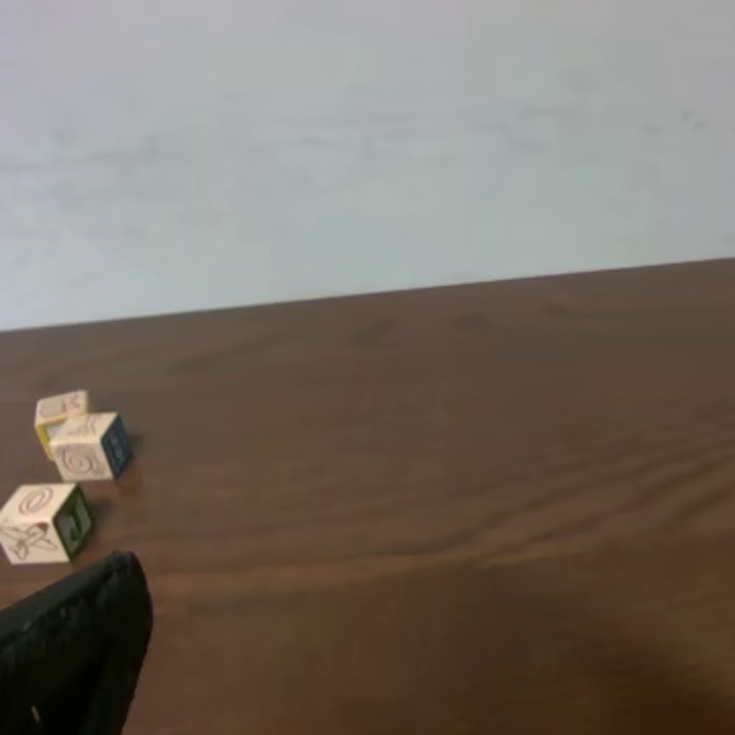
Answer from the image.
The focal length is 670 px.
(1) What lateral offset separates the block located at (45, 517) from the gripper's fingertips?
(A) 20.8 centimeters to the right
(B) 20.8 centimeters to the left
Solution: B
(2) What lateral offset separates the blue-faced cube located at (90, 442) from the gripper's fingertips?
(A) 21.8 centimeters to the right
(B) 21.8 centimeters to the left
Solution: B
(3) Determine the axial distance between the fingertips and the block located at (45, 517).
(A) 10.4 centimeters
(B) 5.7 centimeters
(C) 19.1 centimeters
Solution: C
